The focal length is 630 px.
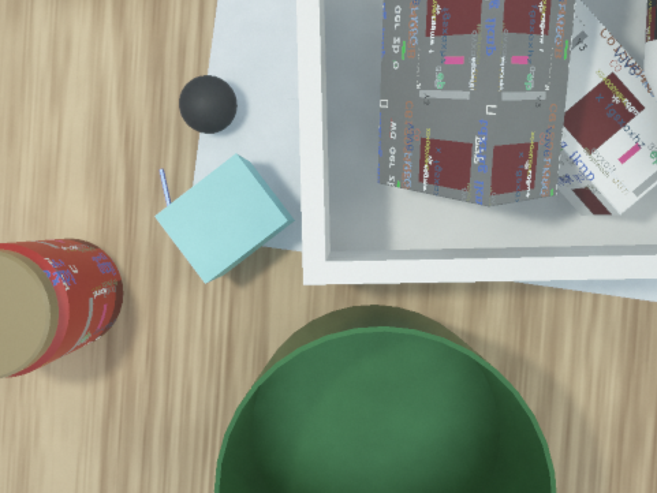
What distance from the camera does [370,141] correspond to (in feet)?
1.562

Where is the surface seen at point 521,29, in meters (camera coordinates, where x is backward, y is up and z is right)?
(-0.330, 0.115, 0.101)

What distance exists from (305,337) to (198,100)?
18.2cm

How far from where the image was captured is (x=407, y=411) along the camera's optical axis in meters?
0.483

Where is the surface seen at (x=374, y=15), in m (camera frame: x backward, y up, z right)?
(-0.472, 0.175, 0.035)

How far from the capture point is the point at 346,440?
48.6 centimetres

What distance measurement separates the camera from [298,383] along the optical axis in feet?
1.590

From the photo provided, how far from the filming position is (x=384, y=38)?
0.391 metres

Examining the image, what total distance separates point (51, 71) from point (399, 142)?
28.7cm

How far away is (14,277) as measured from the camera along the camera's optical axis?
36.8cm

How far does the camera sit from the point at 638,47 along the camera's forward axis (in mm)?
468

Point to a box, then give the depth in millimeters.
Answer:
(480, 34), 333 millimeters

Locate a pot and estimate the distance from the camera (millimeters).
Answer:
[403,490], 486 millimeters

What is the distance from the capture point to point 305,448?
1.597 ft
